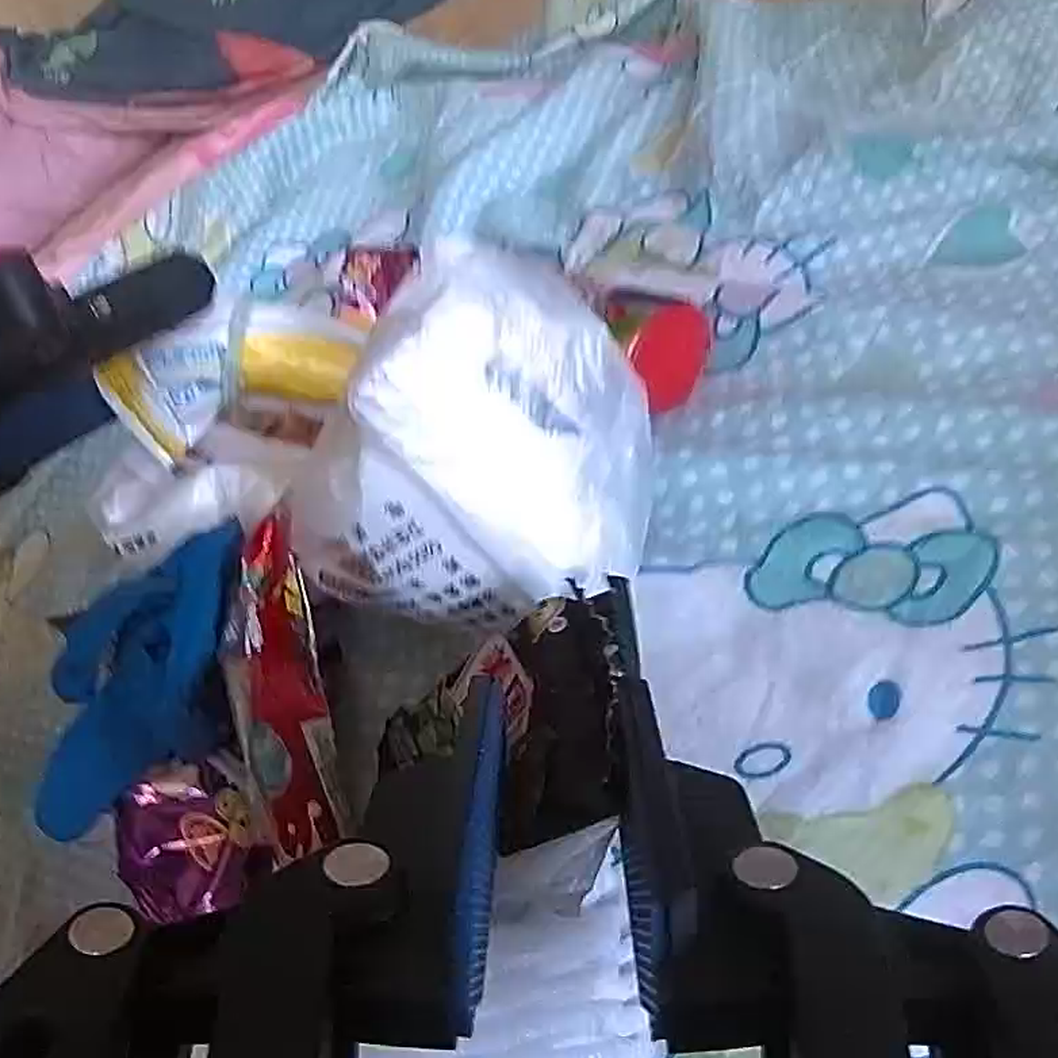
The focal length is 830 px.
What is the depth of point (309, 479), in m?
0.154
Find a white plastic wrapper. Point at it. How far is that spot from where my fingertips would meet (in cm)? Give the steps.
Where the fingertips would meet: pixel (565, 730), depth ≈ 12.9 cm
White plastic wrapper: pixel (485, 471), depth ≈ 13.5 cm
Ahead = object depth - fingertip depth = 13.5 - 12.9 = 0.6 cm
Right of the fingertips ≈ -1.3 cm
Down from the fingertips ≈ -4.1 cm
Straight-line distance = √(ahead² + right² + down²) = √(0.6² + (-1.3)² + (-4.1)²) = 4.3 cm
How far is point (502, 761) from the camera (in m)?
0.111
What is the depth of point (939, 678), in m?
0.136
